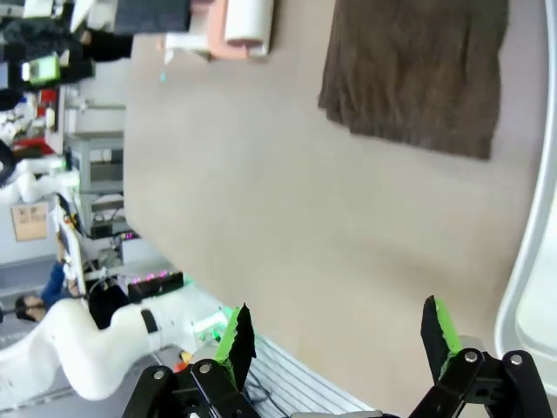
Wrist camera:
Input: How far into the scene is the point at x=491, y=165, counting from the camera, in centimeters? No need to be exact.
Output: 19 cm
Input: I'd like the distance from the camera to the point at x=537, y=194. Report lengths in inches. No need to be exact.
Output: 6 in
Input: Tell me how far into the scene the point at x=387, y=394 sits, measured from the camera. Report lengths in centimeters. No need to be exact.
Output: 28 cm
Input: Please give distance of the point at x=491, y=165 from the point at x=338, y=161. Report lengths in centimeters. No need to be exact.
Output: 14 cm
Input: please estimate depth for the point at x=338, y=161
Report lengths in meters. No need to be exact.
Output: 0.29 m
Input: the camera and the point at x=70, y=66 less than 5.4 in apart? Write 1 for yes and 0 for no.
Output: 0
